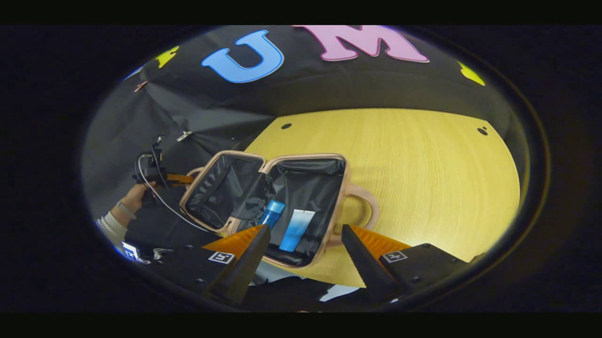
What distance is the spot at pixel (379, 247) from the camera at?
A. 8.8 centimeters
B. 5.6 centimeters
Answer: A
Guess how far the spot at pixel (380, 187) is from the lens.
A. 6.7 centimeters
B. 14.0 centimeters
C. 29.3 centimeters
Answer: C
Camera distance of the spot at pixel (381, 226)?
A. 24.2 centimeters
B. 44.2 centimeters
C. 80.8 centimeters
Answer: A
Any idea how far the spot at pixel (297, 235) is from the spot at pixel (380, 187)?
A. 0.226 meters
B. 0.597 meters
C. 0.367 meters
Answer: A
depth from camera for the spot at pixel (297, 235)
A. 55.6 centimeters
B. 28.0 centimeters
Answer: B
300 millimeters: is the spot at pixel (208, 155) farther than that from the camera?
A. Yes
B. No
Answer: A
